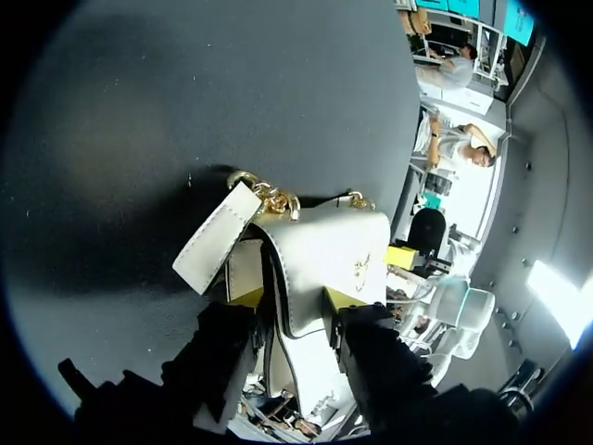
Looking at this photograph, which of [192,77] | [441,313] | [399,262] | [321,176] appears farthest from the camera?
[441,313]

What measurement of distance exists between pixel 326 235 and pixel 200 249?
79 mm

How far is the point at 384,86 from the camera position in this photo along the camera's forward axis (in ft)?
0.753

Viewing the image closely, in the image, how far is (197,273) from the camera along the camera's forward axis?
0.074m

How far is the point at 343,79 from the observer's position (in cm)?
14.7

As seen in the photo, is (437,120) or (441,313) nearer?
(441,313)

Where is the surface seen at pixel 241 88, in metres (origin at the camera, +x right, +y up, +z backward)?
(-0.029, 0.071, -0.085)

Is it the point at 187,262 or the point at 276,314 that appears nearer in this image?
the point at 187,262

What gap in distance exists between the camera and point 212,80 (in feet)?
0.232

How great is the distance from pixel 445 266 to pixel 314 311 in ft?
0.807

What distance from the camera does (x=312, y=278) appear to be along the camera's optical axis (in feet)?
0.369

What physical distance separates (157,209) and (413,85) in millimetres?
650

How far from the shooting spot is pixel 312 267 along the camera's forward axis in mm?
113

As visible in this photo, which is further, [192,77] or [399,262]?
[399,262]

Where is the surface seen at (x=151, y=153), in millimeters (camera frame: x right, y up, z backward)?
(-63, 29, -65)

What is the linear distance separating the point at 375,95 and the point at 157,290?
1.021ft

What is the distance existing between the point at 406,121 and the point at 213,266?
0.542 m

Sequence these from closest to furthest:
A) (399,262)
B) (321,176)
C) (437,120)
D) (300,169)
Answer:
(300,169) < (321,176) < (399,262) < (437,120)

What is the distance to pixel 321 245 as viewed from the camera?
121 millimetres

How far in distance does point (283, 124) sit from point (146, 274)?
0.403 feet

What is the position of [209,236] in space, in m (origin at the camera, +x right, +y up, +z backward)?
(-0.036, -0.007, -0.076)

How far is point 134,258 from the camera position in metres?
0.072

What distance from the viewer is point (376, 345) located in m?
0.060
